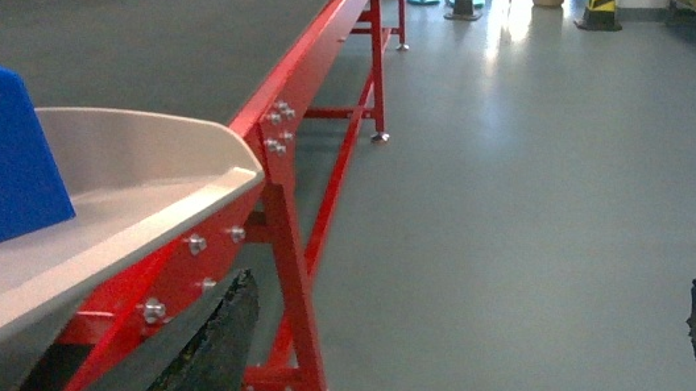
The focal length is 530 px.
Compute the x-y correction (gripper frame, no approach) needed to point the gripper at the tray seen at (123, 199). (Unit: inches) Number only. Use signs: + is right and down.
-7.1, 3.8
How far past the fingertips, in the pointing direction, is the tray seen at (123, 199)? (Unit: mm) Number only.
169
